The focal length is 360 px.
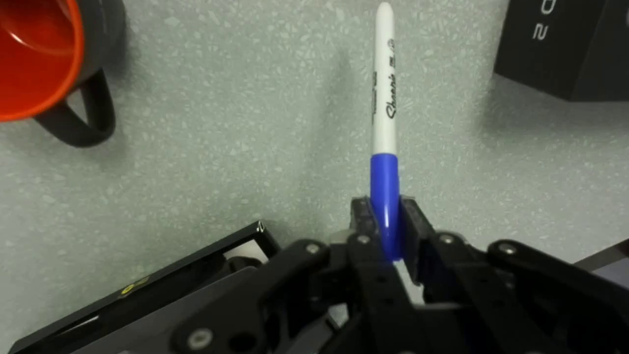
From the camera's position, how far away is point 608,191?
0.346 metres

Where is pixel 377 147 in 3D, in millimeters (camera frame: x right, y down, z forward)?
(29, -15, 171)

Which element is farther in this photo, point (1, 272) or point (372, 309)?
point (1, 272)

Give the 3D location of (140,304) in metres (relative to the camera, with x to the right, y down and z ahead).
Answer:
(-0.141, 0.101, 0.290)

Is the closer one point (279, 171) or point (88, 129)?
point (88, 129)

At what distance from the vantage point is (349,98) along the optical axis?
26.5cm

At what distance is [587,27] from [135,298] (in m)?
0.355

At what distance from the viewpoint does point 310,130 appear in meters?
0.272

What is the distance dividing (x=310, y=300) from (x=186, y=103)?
0.599ft

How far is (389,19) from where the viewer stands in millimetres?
190

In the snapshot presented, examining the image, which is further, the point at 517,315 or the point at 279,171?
the point at 279,171

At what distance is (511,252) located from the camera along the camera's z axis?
4.59 inches

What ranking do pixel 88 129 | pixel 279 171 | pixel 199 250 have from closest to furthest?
pixel 88 129, pixel 279 171, pixel 199 250

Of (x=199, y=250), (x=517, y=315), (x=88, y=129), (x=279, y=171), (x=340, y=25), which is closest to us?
(x=517, y=315)

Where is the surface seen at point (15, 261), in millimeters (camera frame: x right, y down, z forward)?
(-243, 67, 293)

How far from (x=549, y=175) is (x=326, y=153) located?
0.208 meters

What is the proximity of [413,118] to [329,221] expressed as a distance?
4.39 inches

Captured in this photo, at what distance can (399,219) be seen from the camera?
0.532 feet

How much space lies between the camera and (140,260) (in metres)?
0.308

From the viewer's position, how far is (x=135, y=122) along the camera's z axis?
252 mm

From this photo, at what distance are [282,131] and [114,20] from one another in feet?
0.405

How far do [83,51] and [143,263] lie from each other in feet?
0.711

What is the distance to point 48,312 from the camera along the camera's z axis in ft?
1.060
